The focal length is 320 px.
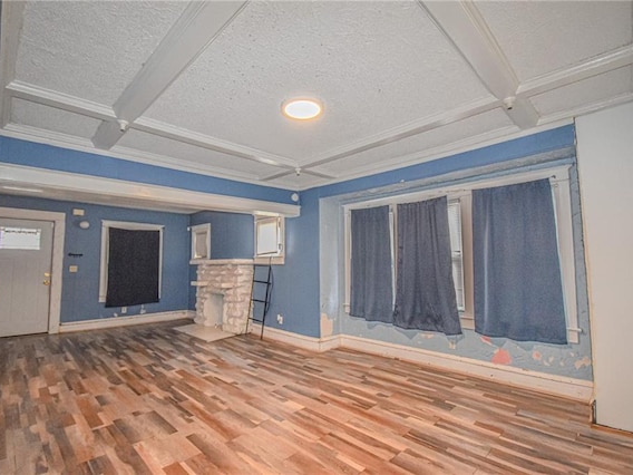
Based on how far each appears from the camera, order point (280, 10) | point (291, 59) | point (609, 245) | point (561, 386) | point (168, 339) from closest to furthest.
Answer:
point (280, 10)
point (291, 59)
point (609, 245)
point (561, 386)
point (168, 339)

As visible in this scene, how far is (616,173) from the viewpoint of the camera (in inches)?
96.7

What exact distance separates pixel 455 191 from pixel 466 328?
5.34ft

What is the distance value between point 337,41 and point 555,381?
3558 millimetres

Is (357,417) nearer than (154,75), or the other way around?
(154,75)

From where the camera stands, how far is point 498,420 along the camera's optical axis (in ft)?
8.52

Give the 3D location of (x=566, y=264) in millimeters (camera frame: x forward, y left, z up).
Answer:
(3138, -2426, -264)

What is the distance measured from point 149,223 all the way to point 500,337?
22.8ft

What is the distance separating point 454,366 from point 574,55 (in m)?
3.19

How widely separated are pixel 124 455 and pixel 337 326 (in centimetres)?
323

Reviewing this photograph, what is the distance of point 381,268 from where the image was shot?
178 inches

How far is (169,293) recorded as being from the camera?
7.36 metres

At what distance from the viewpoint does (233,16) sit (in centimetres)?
150

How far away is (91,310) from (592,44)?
7.80 metres

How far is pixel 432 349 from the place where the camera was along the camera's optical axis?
13.1 feet

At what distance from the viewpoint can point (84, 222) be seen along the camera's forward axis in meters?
6.14

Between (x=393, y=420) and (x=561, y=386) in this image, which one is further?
(x=561, y=386)

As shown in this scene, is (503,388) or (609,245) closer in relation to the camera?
(609,245)

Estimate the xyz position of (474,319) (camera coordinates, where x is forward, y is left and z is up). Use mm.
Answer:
(3648, -1784, -927)

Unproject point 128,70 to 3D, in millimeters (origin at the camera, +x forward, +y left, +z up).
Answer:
(1963, 1166, 1033)

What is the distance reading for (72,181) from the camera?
3.01 m

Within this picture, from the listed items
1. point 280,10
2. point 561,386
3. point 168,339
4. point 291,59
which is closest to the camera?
point 280,10

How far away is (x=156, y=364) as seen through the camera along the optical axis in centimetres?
406
